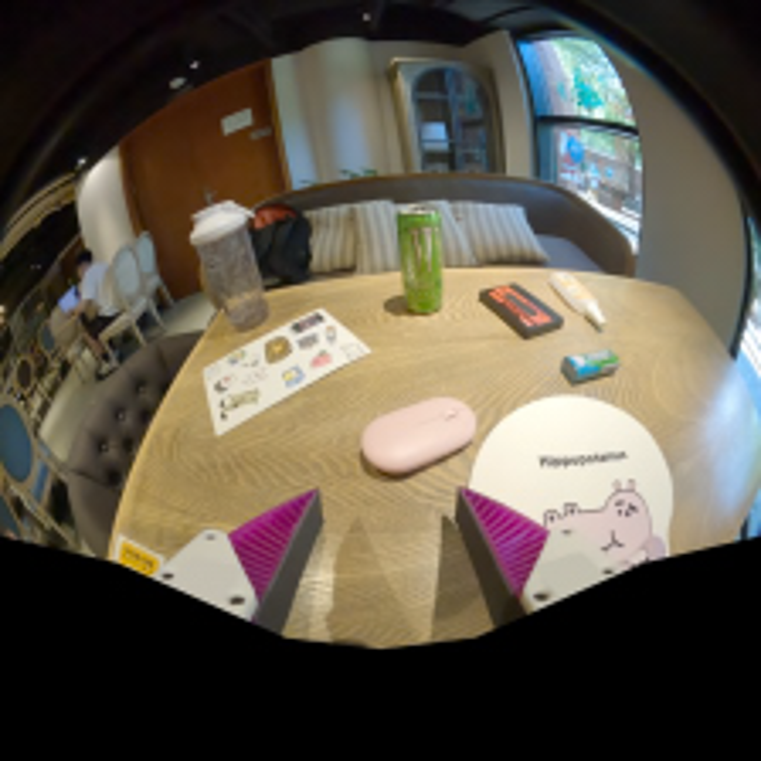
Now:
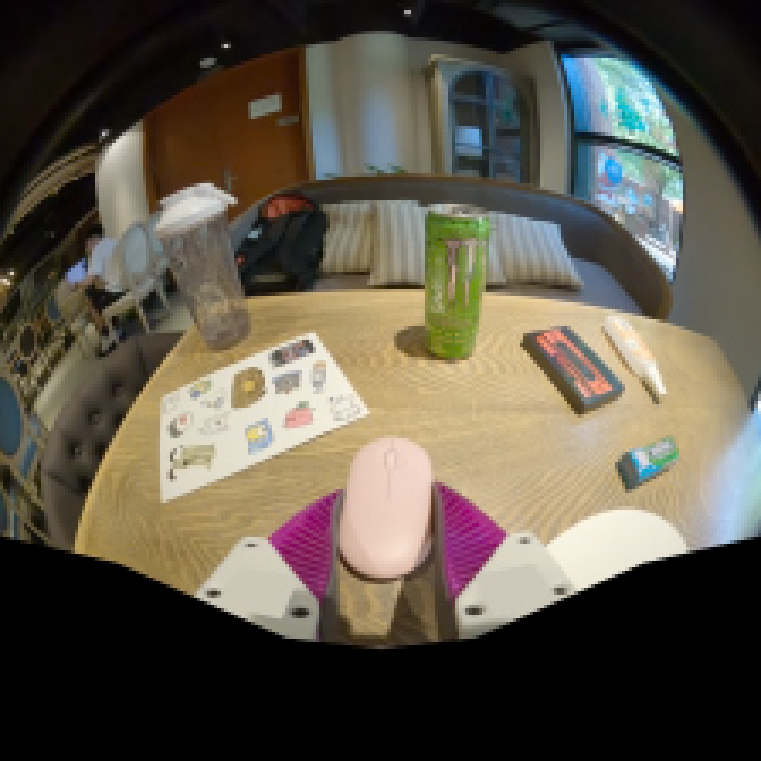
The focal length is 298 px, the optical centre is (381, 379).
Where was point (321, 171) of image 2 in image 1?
[296, 180]
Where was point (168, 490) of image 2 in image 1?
[221, 427]
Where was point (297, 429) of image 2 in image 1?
[321, 367]
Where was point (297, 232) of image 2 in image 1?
[284, 239]
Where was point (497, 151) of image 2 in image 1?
[463, 143]
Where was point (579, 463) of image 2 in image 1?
[527, 368]
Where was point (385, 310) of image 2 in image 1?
[373, 288]
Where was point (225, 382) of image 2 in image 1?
[258, 349]
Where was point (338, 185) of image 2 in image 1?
[316, 192]
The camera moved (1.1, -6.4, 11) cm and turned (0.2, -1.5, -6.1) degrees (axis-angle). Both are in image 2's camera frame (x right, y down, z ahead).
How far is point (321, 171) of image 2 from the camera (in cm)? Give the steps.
Match in image 1: (296, 180)
Lens distortion: too large to triangulate
Depth ≈ 214.2 cm
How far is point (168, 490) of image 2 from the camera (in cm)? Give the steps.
Match in image 1: (221, 427)
Lens distortion: too large to triangulate
Depth ≈ 20.3 cm
